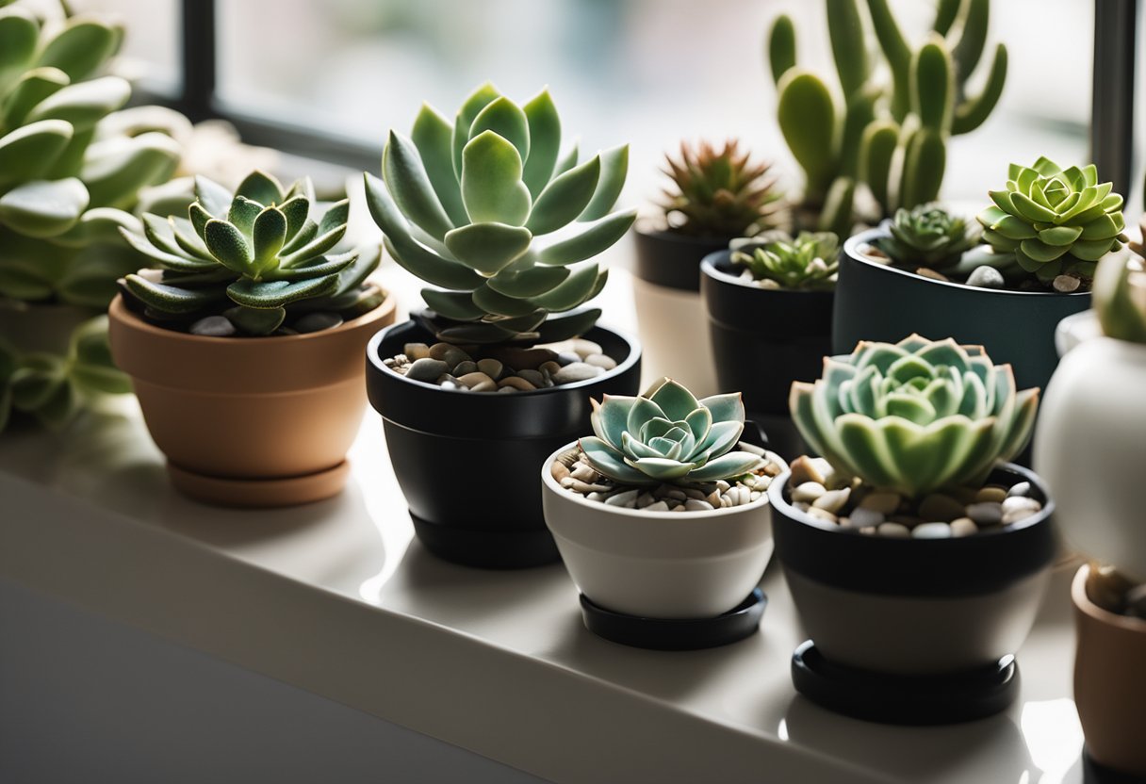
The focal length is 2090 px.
### Which is the more distant of the green succulent rosette seen at <913, 415> and the succulent leaf rosette seen at <499, 219>?
succulent leaf rosette

### In the real world, how wide is the succulent leaf rosette seen at <499, 219>, in cm? Leave out the unit.
11.0

### Is the small black pot seen at <912, 610>'s width under 20 cm?
yes

### Does the small black pot seen at <912, 610> or the ceramic planter seen at <249, 407> sit farther from the camera?
ceramic planter

